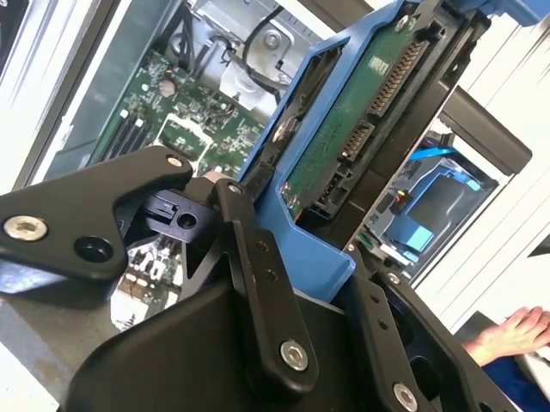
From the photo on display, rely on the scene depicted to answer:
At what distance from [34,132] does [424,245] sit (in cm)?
42.3

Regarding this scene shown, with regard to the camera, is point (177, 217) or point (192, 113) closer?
point (177, 217)

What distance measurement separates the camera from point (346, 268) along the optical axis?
0.11 meters

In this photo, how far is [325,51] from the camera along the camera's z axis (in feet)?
0.58

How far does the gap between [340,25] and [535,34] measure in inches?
14.50

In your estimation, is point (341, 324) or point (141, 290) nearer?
point (341, 324)

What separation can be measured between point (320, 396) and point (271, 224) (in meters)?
0.06

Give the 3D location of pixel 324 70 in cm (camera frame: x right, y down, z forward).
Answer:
(2.5, -6.6, 16.6)

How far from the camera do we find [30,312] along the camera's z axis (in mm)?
61

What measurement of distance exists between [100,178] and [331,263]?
73mm

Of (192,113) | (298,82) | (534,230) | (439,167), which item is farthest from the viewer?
(534,230)

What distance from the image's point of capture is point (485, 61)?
0.48 m

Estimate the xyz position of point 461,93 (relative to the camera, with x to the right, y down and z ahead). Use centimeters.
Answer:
(18.5, -10.9, 33.3)

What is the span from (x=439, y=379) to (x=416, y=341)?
13 mm

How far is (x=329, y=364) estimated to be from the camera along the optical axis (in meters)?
0.08

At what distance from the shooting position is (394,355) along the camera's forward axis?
8.1 cm

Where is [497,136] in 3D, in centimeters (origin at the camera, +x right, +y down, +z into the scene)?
(22.9, -7.0, 34.5)

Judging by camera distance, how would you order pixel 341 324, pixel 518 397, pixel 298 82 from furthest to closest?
1. pixel 518 397
2. pixel 298 82
3. pixel 341 324

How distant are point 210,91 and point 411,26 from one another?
15.10 inches

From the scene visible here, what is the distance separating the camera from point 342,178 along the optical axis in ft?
0.39

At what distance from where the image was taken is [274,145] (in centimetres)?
17.3

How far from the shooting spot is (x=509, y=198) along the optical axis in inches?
22.97

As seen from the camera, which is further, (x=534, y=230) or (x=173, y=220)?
(x=534, y=230)
